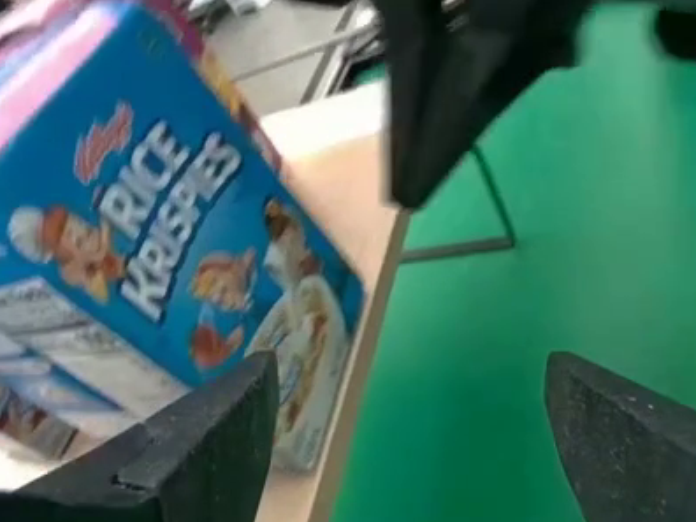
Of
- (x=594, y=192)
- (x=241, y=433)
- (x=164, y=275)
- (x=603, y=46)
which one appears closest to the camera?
(x=241, y=433)

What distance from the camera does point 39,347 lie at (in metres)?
0.143

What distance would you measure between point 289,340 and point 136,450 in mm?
102

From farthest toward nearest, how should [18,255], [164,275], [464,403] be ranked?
[464,403] → [164,275] → [18,255]

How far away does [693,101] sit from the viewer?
1.327ft

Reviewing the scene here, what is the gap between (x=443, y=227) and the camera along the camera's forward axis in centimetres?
44.1

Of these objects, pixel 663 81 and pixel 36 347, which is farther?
pixel 663 81

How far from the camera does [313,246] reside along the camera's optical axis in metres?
0.186

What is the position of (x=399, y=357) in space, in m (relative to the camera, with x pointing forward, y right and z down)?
(0.381, 0.035, 0.065)

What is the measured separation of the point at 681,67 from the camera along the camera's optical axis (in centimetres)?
43.2

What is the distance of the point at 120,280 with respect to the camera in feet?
0.409

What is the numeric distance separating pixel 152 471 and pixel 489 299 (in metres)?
0.335

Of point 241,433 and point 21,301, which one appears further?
point 21,301

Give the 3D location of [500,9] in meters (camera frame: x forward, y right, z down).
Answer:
(0.159, 0.043, -0.070)

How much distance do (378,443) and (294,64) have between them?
2931 mm

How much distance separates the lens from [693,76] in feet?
1.379

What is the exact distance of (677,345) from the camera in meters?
0.295

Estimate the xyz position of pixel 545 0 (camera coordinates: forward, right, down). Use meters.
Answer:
(0.156, 0.055, -0.072)

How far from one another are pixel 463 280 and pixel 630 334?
0.118 m

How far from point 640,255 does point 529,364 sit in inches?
3.83

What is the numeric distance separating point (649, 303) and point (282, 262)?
0.799ft

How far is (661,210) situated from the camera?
35.7 centimetres

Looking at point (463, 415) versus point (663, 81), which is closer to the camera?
point (463, 415)
